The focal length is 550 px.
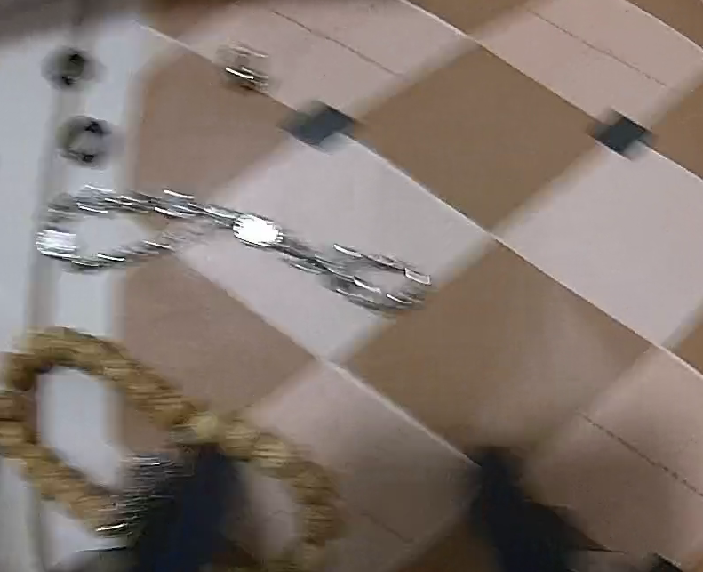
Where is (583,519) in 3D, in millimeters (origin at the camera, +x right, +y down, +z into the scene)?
(55, 54, 112)

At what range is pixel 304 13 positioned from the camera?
14.6 cm

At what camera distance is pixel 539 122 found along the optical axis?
5.44 inches

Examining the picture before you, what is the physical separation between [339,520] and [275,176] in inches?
3.35

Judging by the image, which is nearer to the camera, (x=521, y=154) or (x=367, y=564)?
(x=367, y=564)

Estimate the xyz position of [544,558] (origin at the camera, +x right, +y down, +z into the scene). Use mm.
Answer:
(32, 45, 79)

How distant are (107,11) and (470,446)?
0.165 metres

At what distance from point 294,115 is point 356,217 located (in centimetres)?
3.3

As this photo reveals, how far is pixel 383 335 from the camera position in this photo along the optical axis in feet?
0.419

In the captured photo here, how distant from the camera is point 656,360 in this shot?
11.9 cm

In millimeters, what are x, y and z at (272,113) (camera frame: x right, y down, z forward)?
(-21, -46, 139)

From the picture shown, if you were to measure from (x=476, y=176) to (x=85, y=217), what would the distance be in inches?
4.05

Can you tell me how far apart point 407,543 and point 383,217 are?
7.8 centimetres

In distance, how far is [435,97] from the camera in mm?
140

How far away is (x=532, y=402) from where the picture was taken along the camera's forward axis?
0.121m

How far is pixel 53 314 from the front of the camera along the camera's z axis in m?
0.129

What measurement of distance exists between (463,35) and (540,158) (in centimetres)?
4.3

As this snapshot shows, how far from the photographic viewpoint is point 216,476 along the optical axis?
99 mm

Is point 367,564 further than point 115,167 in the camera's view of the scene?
No

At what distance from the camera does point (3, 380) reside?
0.124 m
